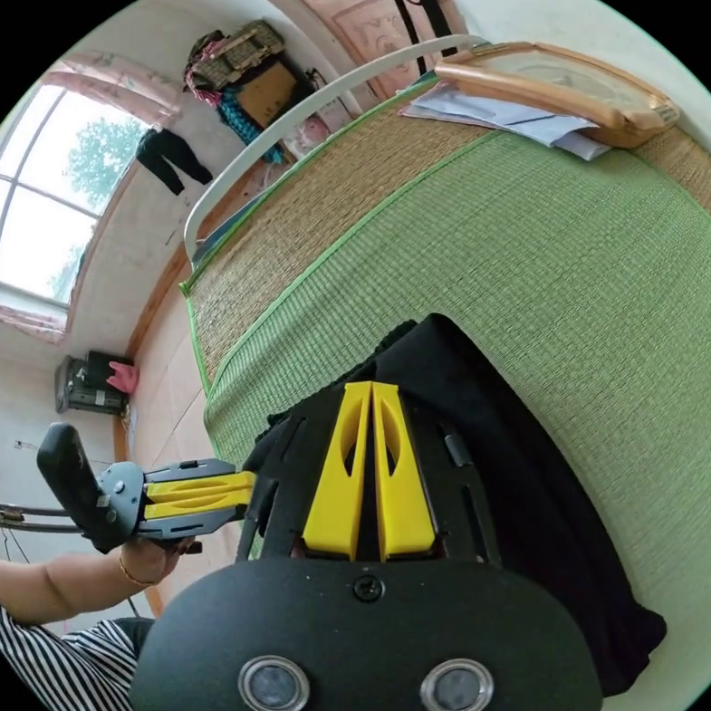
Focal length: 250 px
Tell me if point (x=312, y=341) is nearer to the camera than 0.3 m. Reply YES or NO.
NO.

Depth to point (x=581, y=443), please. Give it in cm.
18.8

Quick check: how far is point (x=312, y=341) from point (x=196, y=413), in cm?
204.7

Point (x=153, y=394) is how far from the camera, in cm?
257.3

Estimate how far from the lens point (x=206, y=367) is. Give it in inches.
19.8

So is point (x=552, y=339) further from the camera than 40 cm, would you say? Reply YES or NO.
NO.

